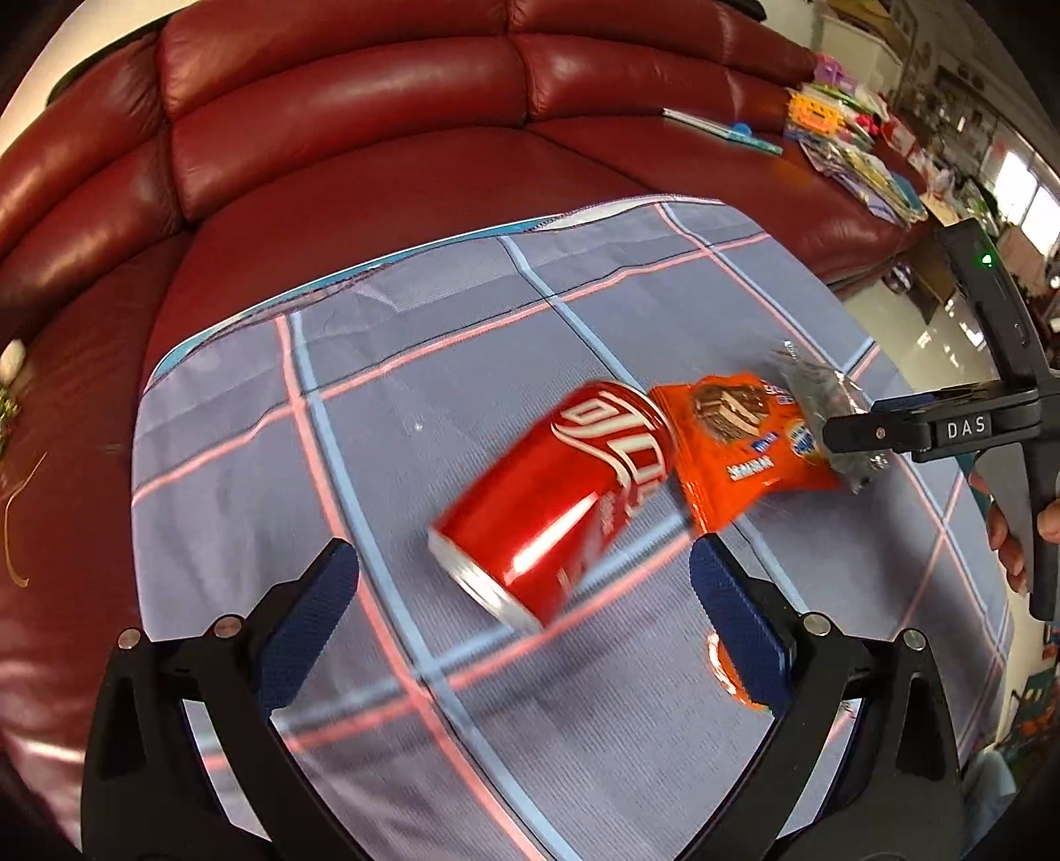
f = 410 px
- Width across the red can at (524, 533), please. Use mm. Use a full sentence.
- The red can at (524, 533) is roughly 49 mm across.
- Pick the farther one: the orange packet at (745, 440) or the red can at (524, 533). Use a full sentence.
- Of the orange packet at (745, 440) and the red can at (524, 533), the more distant from the viewpoint is the orange packet.
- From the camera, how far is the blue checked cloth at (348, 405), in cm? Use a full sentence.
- From where the picture was taken, the blue checked cloth at (348, 405) is about 20.9 cm away.
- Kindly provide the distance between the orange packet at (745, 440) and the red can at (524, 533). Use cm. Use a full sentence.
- The vector from the orange packet at (745, 440) to the red can at (524, 533) has a length of 12.8 cm.
